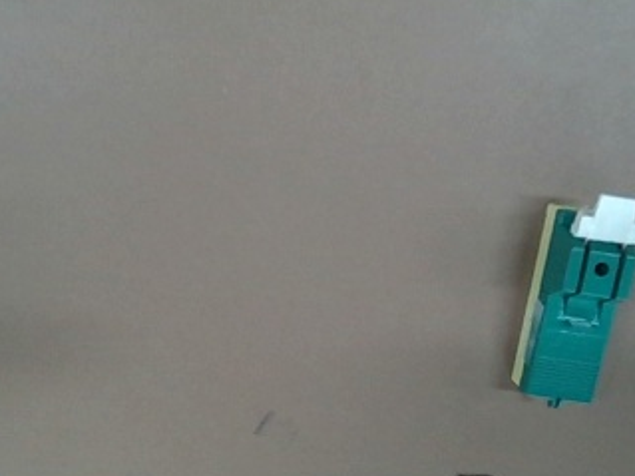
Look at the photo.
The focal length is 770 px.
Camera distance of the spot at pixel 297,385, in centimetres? ~51.7 centimeters.
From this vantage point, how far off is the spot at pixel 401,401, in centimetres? ~52.4 centimeters.
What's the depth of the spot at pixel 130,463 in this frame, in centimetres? ~51.9 centimeters.
